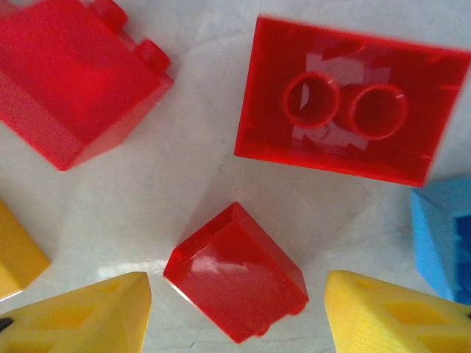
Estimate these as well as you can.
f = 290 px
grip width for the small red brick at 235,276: 41 millimeters.
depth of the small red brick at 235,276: 92 millimeters.
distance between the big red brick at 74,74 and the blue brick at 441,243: 103 millimeters.
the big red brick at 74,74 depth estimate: 67 millimeters.
